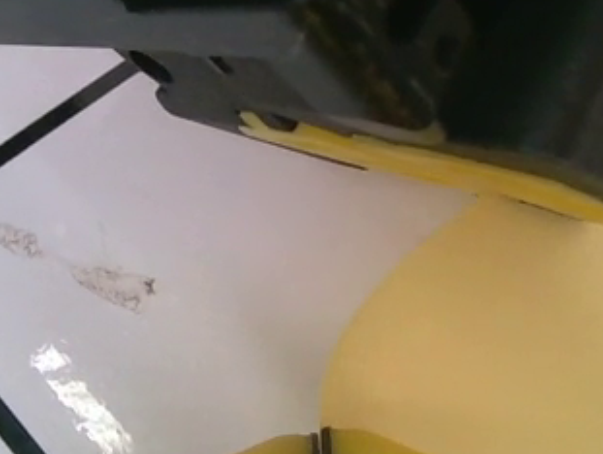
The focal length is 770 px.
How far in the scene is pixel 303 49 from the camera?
52mm

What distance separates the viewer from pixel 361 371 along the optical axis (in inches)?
5.75

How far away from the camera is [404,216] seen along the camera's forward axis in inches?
6.27

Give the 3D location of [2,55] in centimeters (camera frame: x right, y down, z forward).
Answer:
(-6.2, -3.5, 15.6)

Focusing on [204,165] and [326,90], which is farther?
[204,165]

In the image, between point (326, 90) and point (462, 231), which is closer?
point (326, 90)

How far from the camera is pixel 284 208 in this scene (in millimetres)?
156

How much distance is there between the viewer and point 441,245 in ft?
0.52

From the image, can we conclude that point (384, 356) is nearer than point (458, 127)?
No

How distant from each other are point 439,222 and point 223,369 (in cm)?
5.4

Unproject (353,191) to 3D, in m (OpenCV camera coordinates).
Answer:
(0.011, -0.008, 0.159)

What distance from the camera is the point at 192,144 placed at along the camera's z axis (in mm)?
157

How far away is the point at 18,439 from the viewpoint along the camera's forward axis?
0.14m

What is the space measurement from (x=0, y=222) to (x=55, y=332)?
0.079 ft

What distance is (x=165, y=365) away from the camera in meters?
0.14

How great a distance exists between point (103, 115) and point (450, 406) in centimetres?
8.9

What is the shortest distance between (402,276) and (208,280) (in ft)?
0.13

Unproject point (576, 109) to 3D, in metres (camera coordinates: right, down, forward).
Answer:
(0.023, -0.010, 0.064)

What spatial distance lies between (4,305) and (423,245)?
0.08 meters

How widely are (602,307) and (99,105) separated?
11.0 centimetres

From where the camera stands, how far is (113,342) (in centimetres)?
14.2
